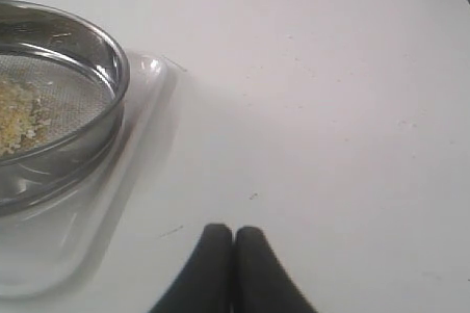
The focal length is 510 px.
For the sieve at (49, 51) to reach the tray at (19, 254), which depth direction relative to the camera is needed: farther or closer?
closer
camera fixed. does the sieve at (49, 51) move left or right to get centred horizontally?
right
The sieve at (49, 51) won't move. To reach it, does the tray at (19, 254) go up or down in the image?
up
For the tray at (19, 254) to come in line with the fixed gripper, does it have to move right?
Yep
